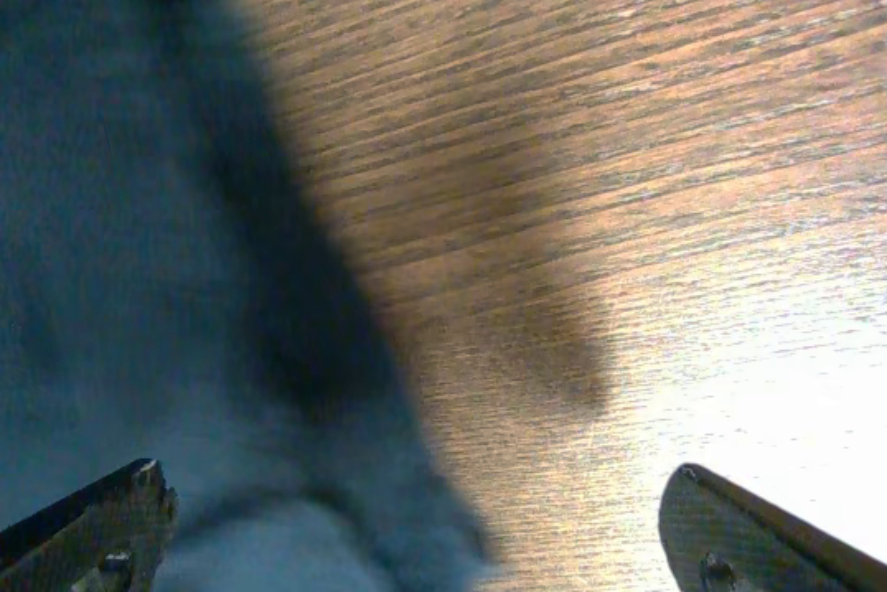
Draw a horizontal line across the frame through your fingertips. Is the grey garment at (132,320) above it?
yes
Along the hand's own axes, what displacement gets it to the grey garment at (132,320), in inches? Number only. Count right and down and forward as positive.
(-2.9, -0.3, 2.0)
